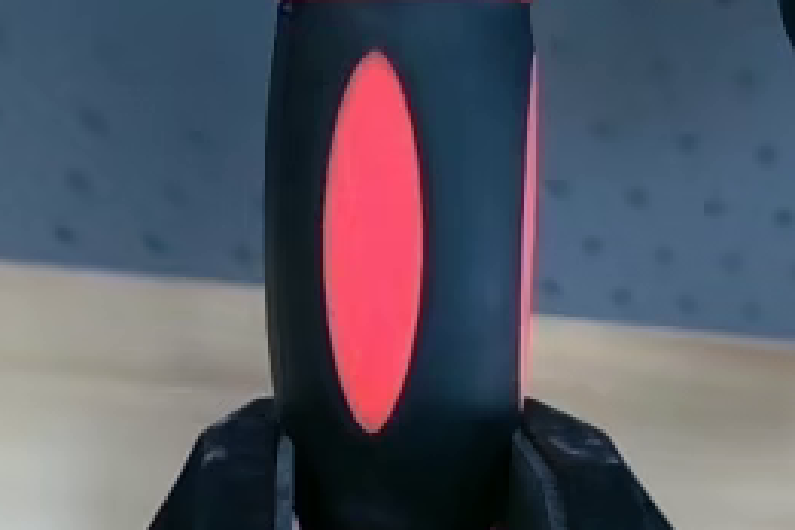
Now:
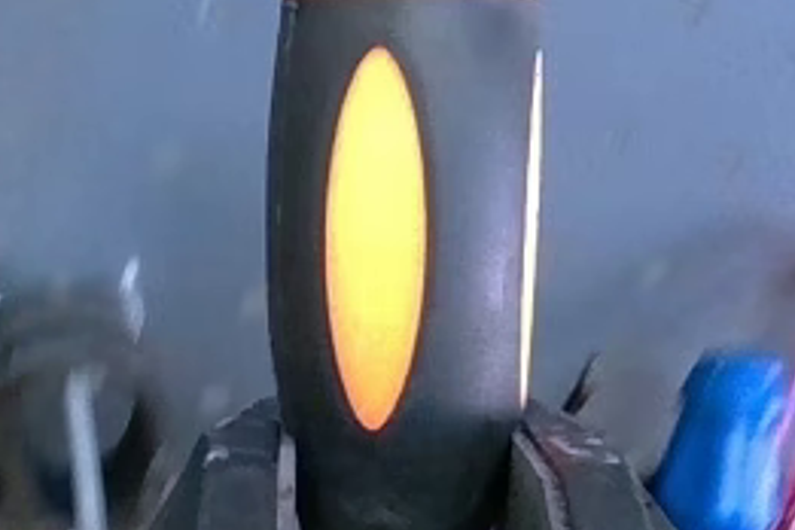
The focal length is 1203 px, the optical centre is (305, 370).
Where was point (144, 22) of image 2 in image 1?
out of view
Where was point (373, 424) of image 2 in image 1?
moved
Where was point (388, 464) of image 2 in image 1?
moved
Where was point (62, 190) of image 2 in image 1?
out of view
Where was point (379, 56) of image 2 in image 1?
moved
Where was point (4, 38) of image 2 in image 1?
out of view
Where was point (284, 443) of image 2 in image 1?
on the gripper
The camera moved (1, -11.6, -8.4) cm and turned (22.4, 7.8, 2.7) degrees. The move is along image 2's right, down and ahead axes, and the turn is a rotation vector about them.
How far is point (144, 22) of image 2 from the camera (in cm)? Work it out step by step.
Match in image 1: out of view, so can't triangulate
Estimated depth ≈ 18.2 cm
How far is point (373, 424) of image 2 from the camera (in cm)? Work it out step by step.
Match in image 1: it moved, so can't triangulate
Estimated depth ≈ 11.3 cm
